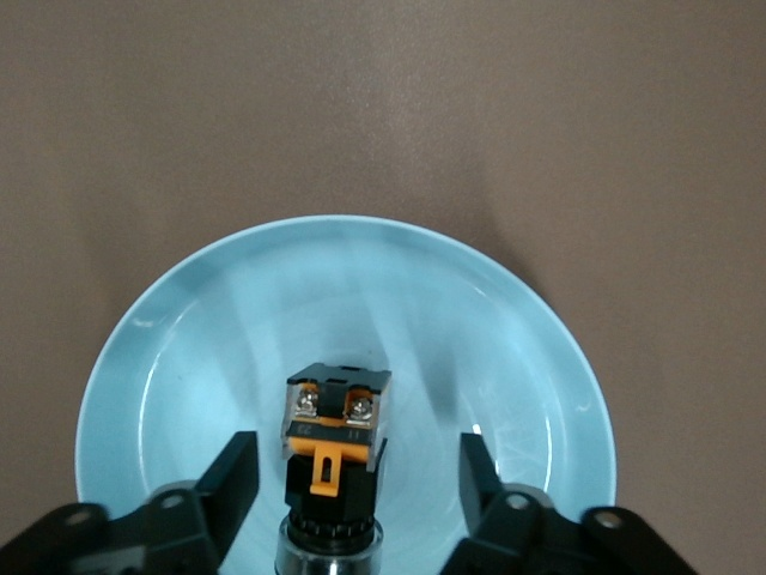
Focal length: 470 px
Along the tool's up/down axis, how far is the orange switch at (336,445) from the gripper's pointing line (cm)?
In the wrist view, the vertical jog that puts the tool tip in line with the orange switch at (336,445) is 1.8 cm up.
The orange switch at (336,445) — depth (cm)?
The depth of the orange switch at (336,445) is 14.0 cm.
